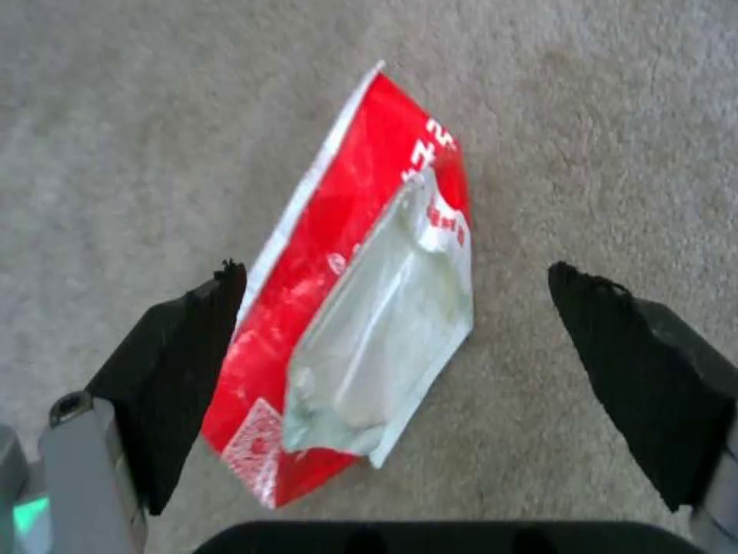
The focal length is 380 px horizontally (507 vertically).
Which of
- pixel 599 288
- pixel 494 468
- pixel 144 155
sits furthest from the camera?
pixel 144 155

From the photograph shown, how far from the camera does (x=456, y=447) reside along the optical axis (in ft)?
0.627

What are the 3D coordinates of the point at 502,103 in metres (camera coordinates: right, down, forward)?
(0.077, -0.075, 0.216)

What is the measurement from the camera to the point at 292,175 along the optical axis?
21.6 centimetres

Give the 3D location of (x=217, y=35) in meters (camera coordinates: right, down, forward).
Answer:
(-0.095, -0.114, 0.235)

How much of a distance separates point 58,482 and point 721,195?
0.925ft

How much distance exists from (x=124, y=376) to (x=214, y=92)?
0.617 feet

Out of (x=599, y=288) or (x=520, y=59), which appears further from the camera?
(x=520, y=59)

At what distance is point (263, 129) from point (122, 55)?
10.1cm

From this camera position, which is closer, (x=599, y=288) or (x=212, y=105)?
(x=599, y=288)

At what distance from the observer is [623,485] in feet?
0.604

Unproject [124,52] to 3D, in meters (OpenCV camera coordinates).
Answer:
(-0.154, -0.106, 0.235)

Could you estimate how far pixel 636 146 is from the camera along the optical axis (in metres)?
0.207

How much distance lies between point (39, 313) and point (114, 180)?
70 millimetres

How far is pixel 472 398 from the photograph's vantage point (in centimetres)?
19.4

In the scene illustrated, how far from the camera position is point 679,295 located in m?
0.195

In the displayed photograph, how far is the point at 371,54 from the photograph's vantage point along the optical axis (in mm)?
226

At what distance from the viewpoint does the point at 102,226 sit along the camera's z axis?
218 mm

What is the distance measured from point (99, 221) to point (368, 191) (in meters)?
0.160

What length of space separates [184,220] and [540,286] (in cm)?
20.1

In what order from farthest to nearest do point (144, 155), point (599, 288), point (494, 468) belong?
point (144, 155) > point (494, 468) > point (599, 288)

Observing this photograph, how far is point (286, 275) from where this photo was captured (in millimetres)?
189

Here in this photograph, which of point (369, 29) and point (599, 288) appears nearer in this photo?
point (599, 288)
